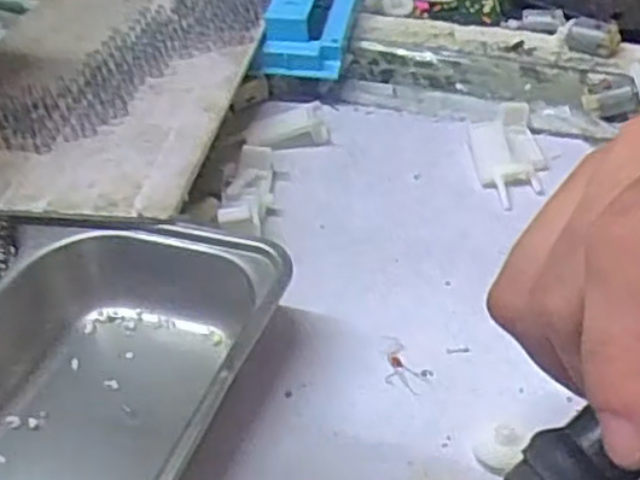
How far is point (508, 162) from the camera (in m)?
0.413
